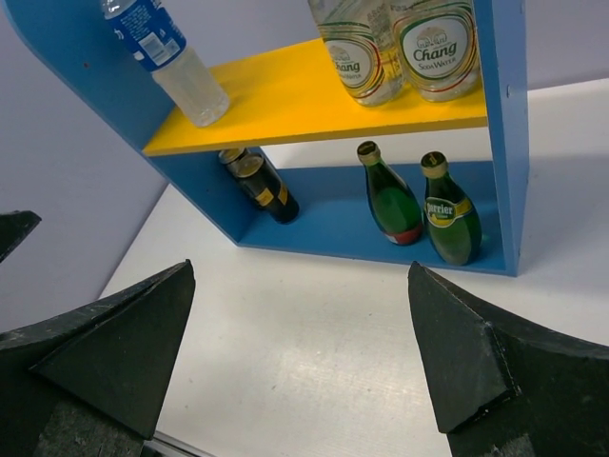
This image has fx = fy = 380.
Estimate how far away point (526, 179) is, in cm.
52.4
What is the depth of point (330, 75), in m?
0.449
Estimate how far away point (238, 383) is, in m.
0.582
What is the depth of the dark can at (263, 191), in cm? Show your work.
Actual size ≈ 5.7 cm
Edges: (255, 199), (280, 178)
Size in pixels = sqrt((280 - 255)^2 + (199 - 178)^2) = 33 px
Depth = focal length * actual size / size in pixels = 380 * 5.7 / 33 = 65.6 cm
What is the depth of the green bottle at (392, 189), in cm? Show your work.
Actual size ≈ 5.7 cm
Edges: (368, 202), (406, 183)
Size in pixels = sqrt((406 - 368)^2 + (202 - 183)^2) = 42 px
Depth = focal length * actual size / size in pixels = 380 * 5.7 / 42 = 51.6 cm
